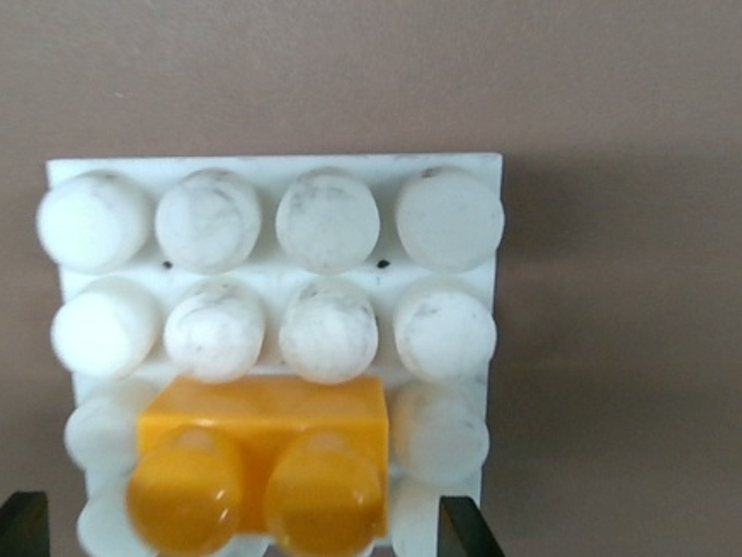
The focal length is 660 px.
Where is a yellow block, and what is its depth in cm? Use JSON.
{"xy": [279, 457], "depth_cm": 15.8}
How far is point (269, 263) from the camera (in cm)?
19.2
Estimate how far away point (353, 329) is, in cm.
17.9
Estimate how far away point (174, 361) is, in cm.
19.1
